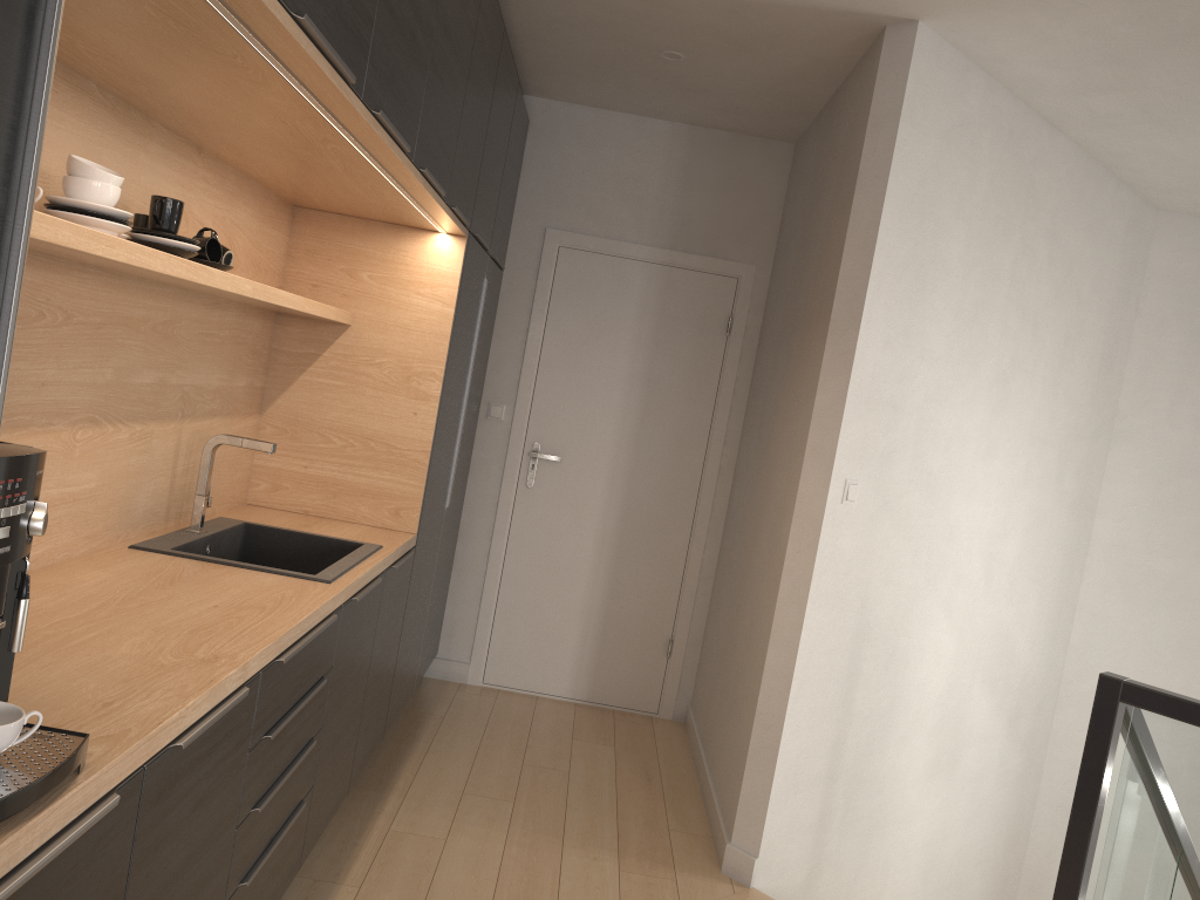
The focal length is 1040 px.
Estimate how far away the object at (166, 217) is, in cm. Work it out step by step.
Opposite edges: (168, 197), (161, 231)
True span ≈ 7.4 cm
Span in the image = √((168 - 161)² + (231 - 197)²) = 35 px
Depth = focal length × true span / span in the image = 1040 × 7.4 / 35 = 219.9 cm
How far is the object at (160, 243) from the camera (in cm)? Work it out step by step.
Opposite edges: (129, 236), (200, 249)
True span ≈ 15.5 cm
Span in the image = √((200 - 129)² + (249 - 236)²) = 72 px
Depth = focal length × true span / span in the image = 1040 × 15.5 / 72 = 223.9 cm
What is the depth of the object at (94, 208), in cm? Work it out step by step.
Opposite edges: (46, 200), (132, 218)
True span ≈ 15.7 cm
Span in the image = √((132 - 46)² + (218 - 200)²) = 88 px
Depth = focal length × true span / span in the image = 1040 × 15.7 / 88 = 185.5 cm
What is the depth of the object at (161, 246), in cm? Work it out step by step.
Opposite edges: (129, 237), (200, 252)
True span ≈ 15.5 cm
Span in the image = √((200 - 129)² + (252 - 237)²) = 73 px
Depth = focal length × true span / span in the image = 1040 × 15.5 / 73 = 220.8 cm
